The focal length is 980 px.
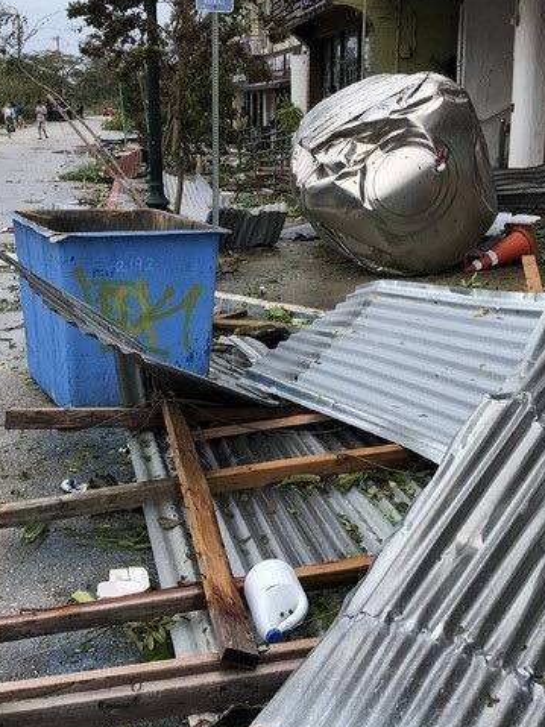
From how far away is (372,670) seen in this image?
8.19 feet

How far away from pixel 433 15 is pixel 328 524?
18.8 meters

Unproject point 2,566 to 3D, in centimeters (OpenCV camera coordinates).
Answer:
(-103, 78, 388)

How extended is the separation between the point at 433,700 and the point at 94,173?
22.5 metres

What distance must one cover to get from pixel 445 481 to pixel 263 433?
1.76 metres

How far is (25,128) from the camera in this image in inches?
3063

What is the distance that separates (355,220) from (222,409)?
4719mm

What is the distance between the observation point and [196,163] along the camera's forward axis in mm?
19238

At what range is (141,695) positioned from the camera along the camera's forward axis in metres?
2.52

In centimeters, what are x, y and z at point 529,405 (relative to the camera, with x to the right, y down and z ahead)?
(85, 14, 319)

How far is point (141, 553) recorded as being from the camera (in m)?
3.85

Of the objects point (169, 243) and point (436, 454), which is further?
point (169, 243)

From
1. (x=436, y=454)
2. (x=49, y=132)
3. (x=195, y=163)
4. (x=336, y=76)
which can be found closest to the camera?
(x=436, y=454)

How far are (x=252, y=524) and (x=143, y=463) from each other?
825mm

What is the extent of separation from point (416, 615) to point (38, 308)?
374 centimetres

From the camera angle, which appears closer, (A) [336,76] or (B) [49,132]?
(A) [336,76]

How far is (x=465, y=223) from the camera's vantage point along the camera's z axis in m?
8.93

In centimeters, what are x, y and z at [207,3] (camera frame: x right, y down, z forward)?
(-61, -342, 933)

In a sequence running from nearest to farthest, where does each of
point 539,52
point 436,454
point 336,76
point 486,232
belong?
point 436,454 < point 486,232 < point 539,52 < point 336,76

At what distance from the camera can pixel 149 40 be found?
40.7 ft

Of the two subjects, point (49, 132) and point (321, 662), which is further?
point (49, 132)

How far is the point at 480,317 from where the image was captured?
4439mm

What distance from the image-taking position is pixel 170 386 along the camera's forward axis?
14.5 feet
